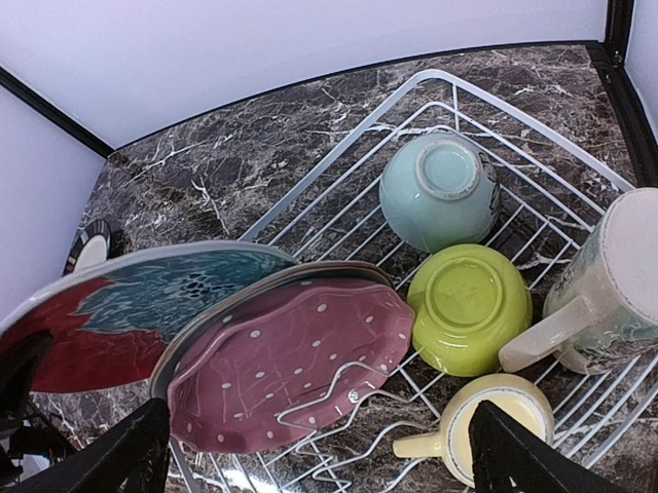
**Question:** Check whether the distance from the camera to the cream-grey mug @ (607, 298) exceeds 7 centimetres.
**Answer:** yes

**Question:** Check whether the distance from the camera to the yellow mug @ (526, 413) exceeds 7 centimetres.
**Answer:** yes

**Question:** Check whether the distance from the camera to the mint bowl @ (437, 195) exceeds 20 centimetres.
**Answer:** yes

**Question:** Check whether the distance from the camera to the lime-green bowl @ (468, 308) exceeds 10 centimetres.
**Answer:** yes

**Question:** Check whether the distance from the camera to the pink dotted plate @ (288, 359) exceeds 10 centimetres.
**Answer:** yes

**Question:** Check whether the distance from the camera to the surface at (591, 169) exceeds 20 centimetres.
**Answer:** yes

